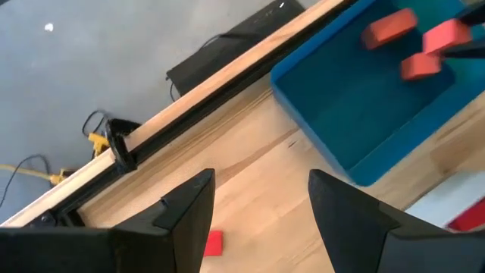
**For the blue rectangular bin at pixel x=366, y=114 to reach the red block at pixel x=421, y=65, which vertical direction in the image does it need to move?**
up

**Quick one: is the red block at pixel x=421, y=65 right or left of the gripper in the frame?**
right

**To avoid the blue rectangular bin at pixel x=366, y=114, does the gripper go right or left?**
left

